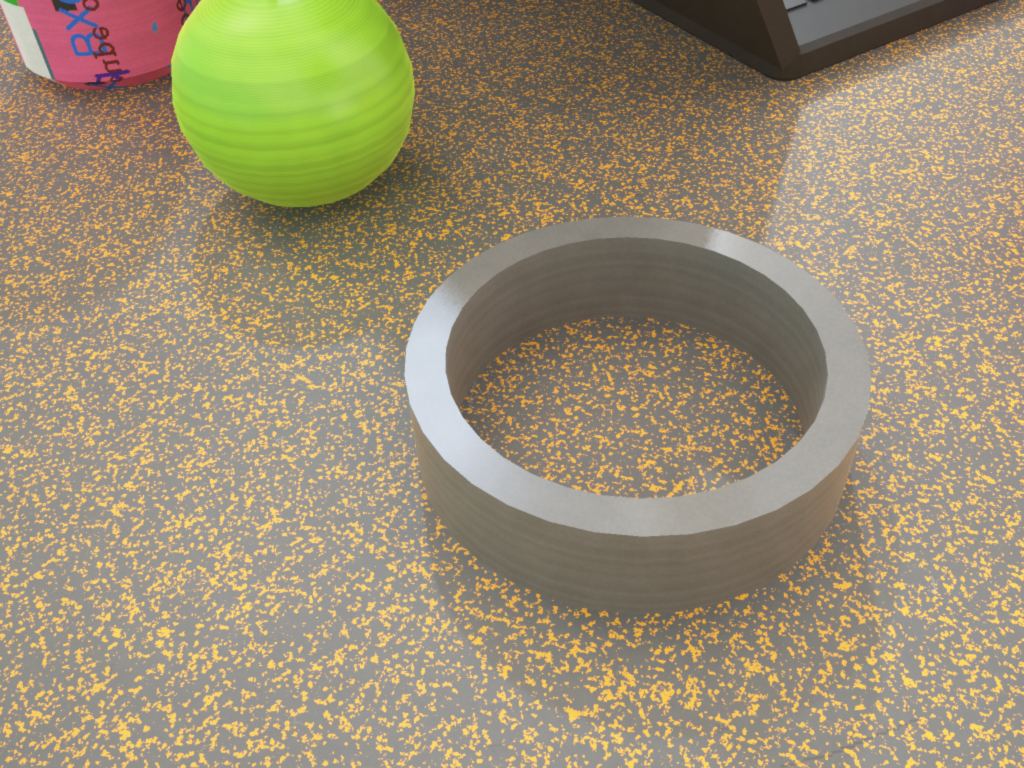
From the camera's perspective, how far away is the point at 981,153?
11.33 inches

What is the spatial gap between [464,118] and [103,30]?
120 mm

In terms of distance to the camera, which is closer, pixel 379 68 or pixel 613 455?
pixel 613 455

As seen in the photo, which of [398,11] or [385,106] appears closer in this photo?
[385,106]

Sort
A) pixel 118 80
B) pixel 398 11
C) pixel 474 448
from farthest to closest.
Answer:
pixel 398 11, pixel 118 80, pixel 474 448

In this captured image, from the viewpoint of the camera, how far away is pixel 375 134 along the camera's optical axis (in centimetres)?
25.5

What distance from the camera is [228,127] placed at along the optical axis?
244 mm

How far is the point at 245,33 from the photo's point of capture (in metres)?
0.24

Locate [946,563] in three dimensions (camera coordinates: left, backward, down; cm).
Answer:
(-8.3, -18.8, 3.4)

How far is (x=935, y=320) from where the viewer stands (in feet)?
0.78

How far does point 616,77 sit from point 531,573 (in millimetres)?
202

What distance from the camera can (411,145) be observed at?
30.3 centimetres

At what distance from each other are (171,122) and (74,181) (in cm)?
3.9

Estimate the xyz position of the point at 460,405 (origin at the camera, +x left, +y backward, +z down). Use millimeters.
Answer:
(12, -223, 5)

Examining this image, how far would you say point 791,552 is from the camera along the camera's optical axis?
18.4cm

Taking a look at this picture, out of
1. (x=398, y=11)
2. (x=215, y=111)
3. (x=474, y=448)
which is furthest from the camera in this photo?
(x=398, y=11)

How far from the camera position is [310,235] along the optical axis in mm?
272

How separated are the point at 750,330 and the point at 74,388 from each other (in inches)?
6.23

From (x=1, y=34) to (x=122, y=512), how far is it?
9.99 inches

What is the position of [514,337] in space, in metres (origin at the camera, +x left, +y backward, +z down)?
(-0.001, -0.235, -0.011)

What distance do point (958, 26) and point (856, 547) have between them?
23.7cm

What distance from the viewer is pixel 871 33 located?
327mm

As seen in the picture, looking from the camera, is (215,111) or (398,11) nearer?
(215,111)
